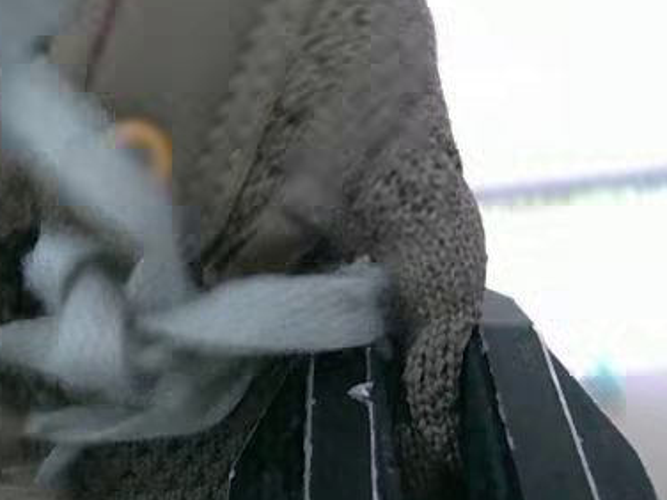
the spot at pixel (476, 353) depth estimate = 7 cm.
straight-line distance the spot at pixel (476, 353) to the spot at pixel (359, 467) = 2 cm.
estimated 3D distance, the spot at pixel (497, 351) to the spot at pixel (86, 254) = 4 cm.
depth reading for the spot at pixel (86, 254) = 7 cm.
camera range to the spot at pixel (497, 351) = 7 cm.
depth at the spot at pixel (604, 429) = 7 cm.
